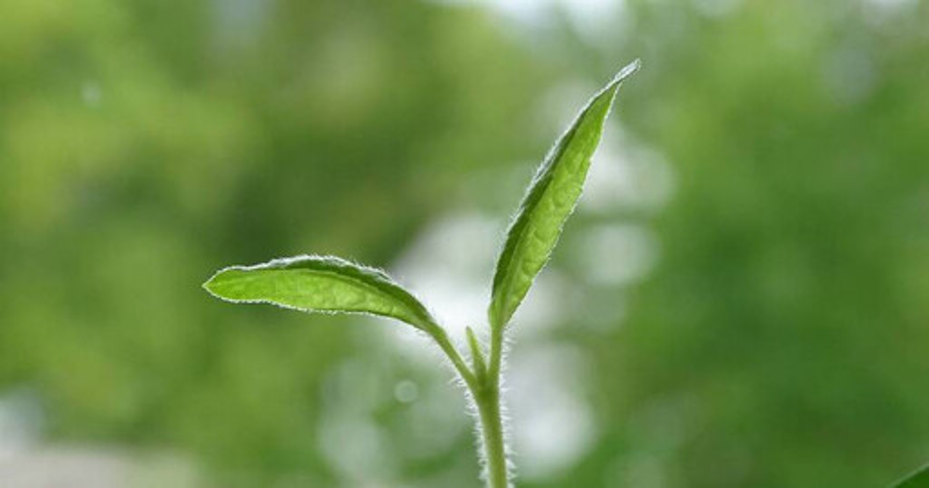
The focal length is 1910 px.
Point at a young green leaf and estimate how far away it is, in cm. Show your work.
Pixel: (548, 204)
Opposite edges: (490, 323), (637, 60)
Apparent size = √((637 - 490)² + (323 - 60)²) = 301 px
True size ≈ 2.6 cm
Depth = focal length × true size / apparent size = 1910 × 2.6 / 301 = 16.5 cm
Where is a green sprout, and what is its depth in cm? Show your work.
Pixel: (403, 307)
Opposite edges: (225, 300), (639, 64)
Apparent size = √((639 - 225)² + (300 - 64)²) = 477 px
True size ≈ 4.1 cm
Depth = focal length × true size / apparent size = 1910 × 4.1 / 477 = 16.4 cm
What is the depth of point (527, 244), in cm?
16.7
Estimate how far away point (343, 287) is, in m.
0.167
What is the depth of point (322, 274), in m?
0.166
